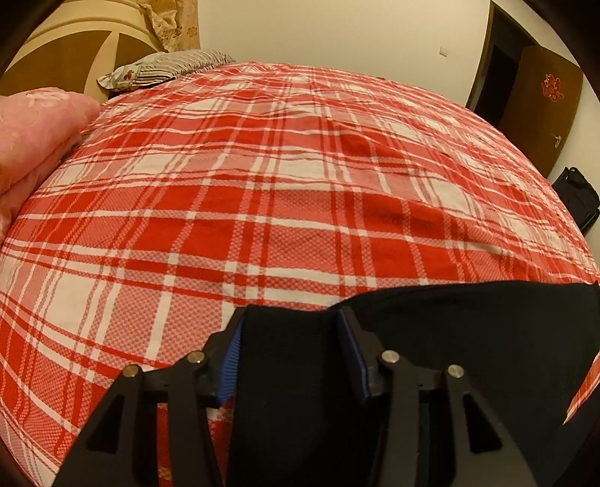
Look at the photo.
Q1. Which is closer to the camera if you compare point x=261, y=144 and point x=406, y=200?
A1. point x=406, y=200

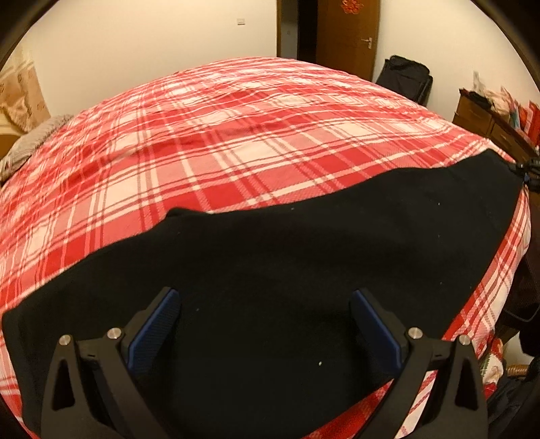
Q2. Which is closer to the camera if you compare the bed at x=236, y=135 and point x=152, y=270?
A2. point x=152, y=270

